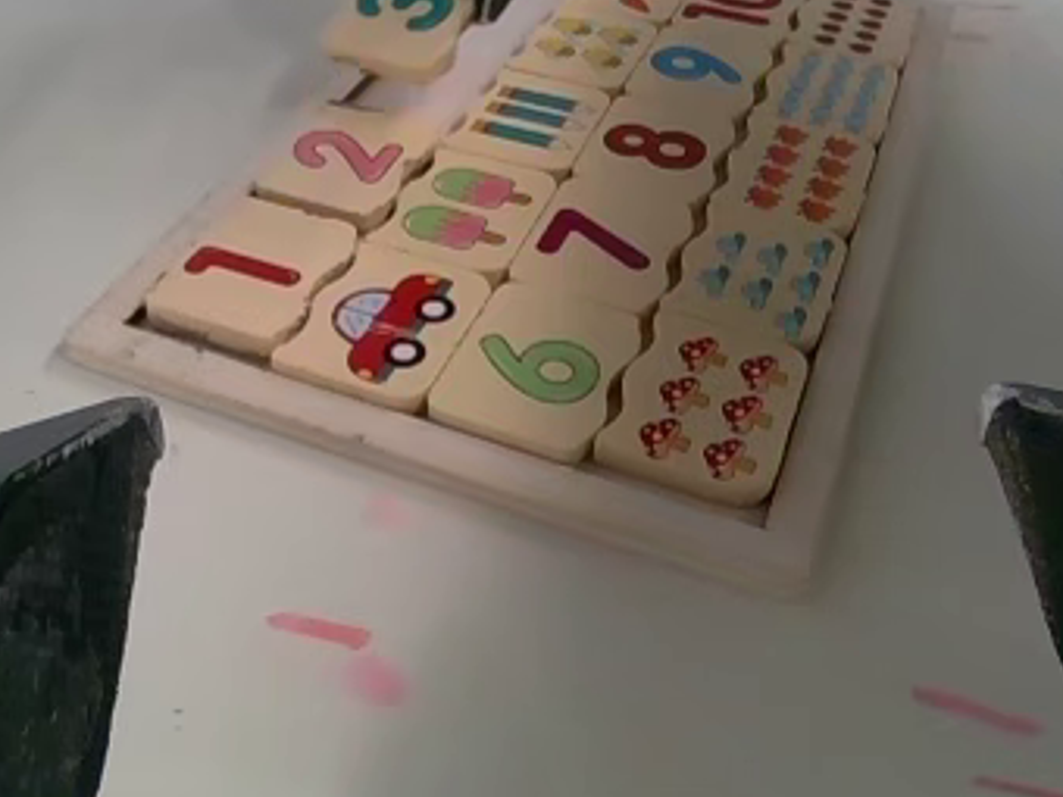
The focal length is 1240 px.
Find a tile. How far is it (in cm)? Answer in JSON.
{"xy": [539, 360], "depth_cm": 20.7}
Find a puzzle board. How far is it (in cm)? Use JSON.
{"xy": [539, 260], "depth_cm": 22.8}
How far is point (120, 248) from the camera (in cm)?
23.6
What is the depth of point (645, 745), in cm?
15.9
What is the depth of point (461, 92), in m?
0.279
